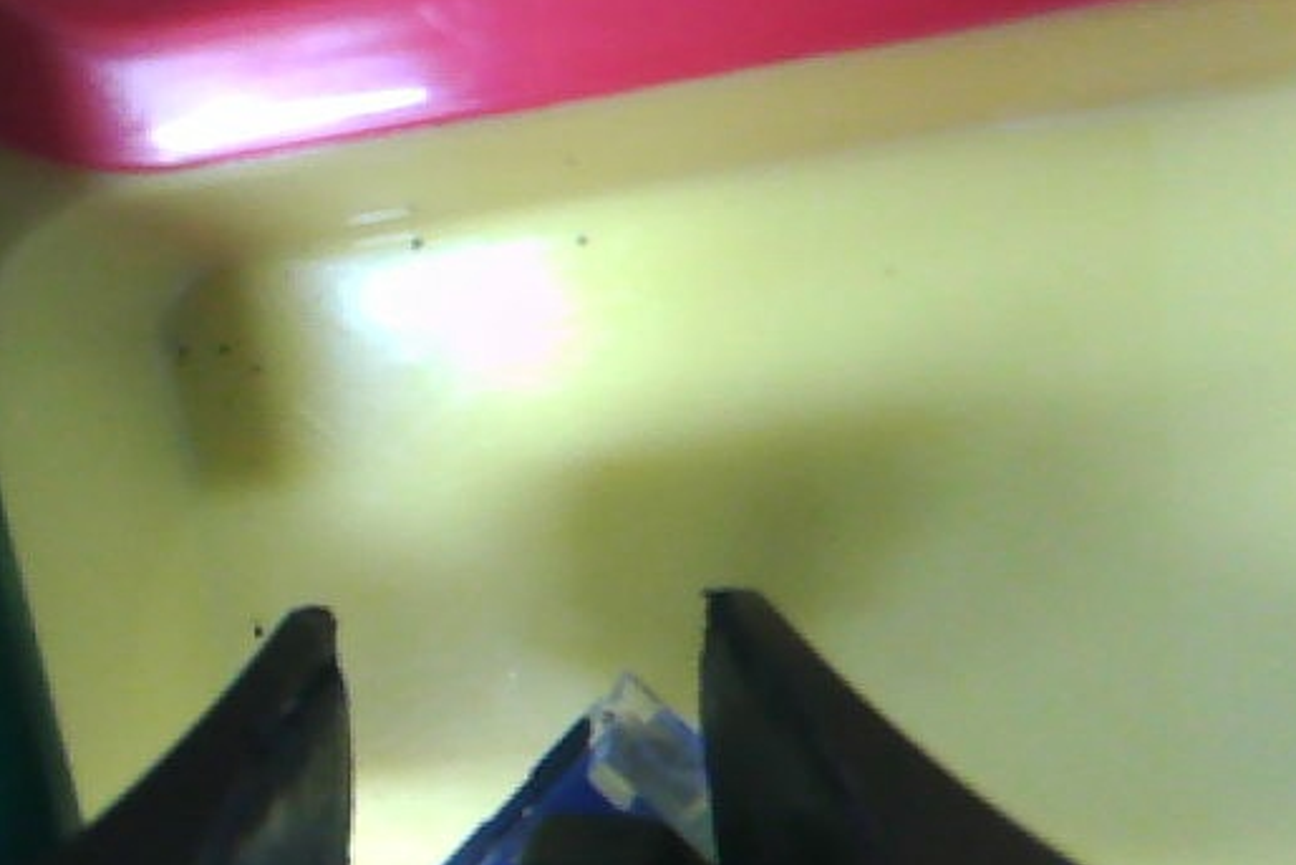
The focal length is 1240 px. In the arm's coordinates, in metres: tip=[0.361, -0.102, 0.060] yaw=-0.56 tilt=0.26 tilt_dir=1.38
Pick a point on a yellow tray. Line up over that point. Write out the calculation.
Yellow tray: at (929, 341)
Spot straight below the gripper: (575, 562)
Gap right in the picture ≈ 0.044 m
Gap up in the picture ≈ 0.029 m
Picture right, in the arm's axes = (cos(yaw), sin(yaw)) = (cos(-0.56), sin(-0.56)) = (0.847, -0.531)
Picture up, in the arm's axes = (-sin(yaw), cos(yaw)) = (0.531, 0.847)
Move = gap right × picture right + gap up × picture up = 0.044 × (0.847, -0.531) + 0.029 × (0.531, 0.847) = (0.053, 0.001) m
Goal = tip + move = (0.361, -0.102) + (0.053, 0.001) = (0.414, -0.101) m
Distance to move = √(0.053² + 0.001²) = 0.053 m
Lined up before moving (within 0.02 m)? 0.053 ≥ 0.02, so no
